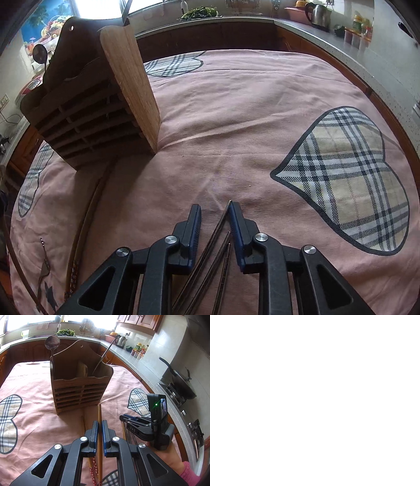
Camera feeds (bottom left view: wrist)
Operator: The brown slatted wooden utensil holder at pixel column 81, row 388 or pixel column 98, row 342: which one is farther away from the camera?
Robot: In terms of distance to the camera, between the brown slatted wooden utensil holder at pixel column 81, row 388 and pixel column 98, row 342 the larger belongs to pixel column 98, row 342.
Operator: Estimate the extra distance from the camera to pixel column 117, row 420 compared with pixel column 101, row 384.
Robot: Measured from the camera, pixel column 117, row 420 sits behind pixel column 101, row 384 by 5.2 cm.
Operator: For the log: distance between the brown slatted wooden utensil holder at pixel column 81, row 388 and pixel column 144, row 438?
Robot: Measured point to point, the brown slatted wooden utensil holder at pixel column 81, row 388 and pixel column 144, row 438 are 17.9 cm apart.
Operator: what is the distance from camera to pixel column 80, row 398 minus the distance to pixel column 144, row 438
Robot: The front-to-back separation from pixel column 144, row 438 back to pixel column 80, row 398 is 5.9 cm.
